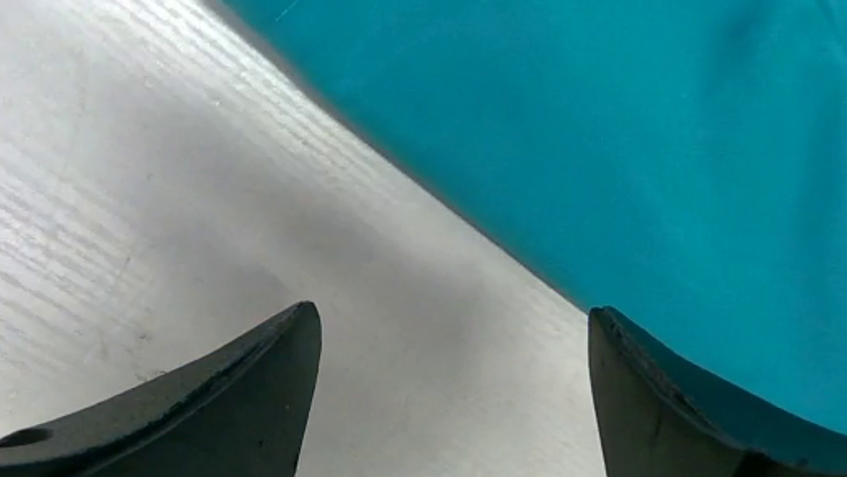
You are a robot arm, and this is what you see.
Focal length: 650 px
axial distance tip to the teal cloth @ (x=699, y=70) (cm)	9.5
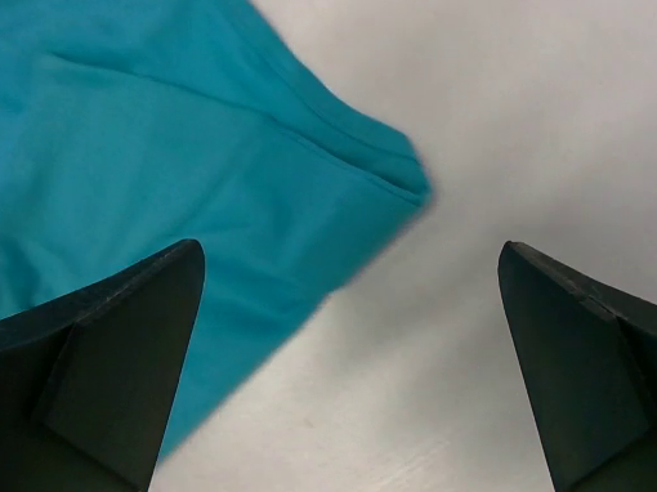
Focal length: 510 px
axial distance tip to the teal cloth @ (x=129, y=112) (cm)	13.2
